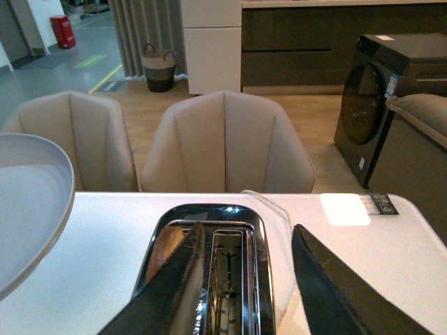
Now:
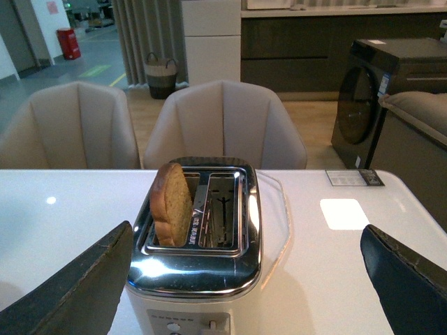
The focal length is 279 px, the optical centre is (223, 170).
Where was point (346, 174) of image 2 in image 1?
[357, 200]
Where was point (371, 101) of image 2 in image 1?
[378, 102]
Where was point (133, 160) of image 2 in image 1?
[129, 178]
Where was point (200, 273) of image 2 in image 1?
out of view
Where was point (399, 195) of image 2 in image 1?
[414, 226]
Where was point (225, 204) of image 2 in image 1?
[231, 258]
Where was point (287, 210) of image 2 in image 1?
hidden
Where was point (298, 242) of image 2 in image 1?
hidden
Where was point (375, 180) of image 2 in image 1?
[388, 207]
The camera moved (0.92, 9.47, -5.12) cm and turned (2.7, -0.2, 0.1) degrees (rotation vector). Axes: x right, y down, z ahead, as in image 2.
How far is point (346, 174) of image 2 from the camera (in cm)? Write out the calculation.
Same point in image 1: (357, 200)
Lens distortion: small
With the camera's turn undone = (357, 200) rotated by (-2.7, 0.2, -0.1) degrees = (359, 213)
Disparity in y = 213 - 174 = 39 px
Pixels from centre = 213 - 170 = 43 px
Depth = (focal length * move down - pixels from centre * move ahead) / disparity = (279 * 9.47 - 43 * (-5.12)) / 39 = (2642.13 - (-220.16)) / 39 = 2862.29 / 39 = 73.4 cm
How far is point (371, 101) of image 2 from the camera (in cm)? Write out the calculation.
Same point in image 1: (378, 102)
Lens distortion: small
With the camera's turn undone = (378, 102) rotated by (-2.7, 0.2, -0.1) degrees = (378, 115)
Disparity in y = 115 - 101 = 14 px
Pixels from centre = 115 - 170 = -55 px
Depth = (focal length * move down - pixels from centre * move ahead) / disparity = (279 * 9.47 - (-55) * (-5.12)) / 14 = (2642.13 - 281.6) / 14 = 2360.53 / 14 = 168.6 cm
